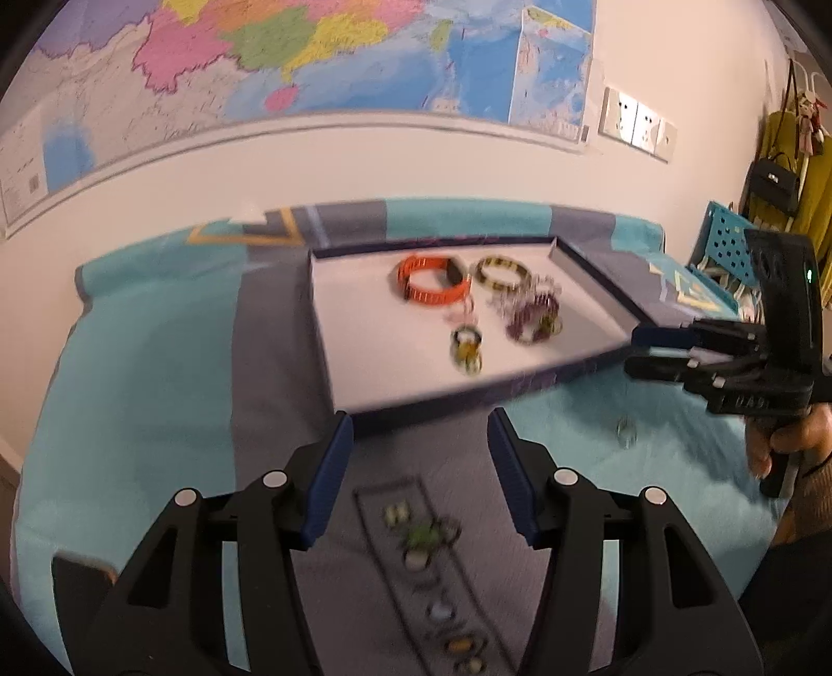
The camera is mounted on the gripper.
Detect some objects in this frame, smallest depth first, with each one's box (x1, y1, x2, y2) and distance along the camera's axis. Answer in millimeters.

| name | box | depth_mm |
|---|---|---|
| white shallow box | [311, 241, 639, 423] | 231 |
| purple beaded bracelet | [506, 292, 560, 344] | 273 |
| orange watch | [397, 255, 472, 306] | 282 |
| yellow black bracelet | [474, 256, 531, 293] | 333 |
| white wall socket | [600, 88, 638, 144] | 353 |
| white wall socket | [632, 102, 661, 154] | 391 |

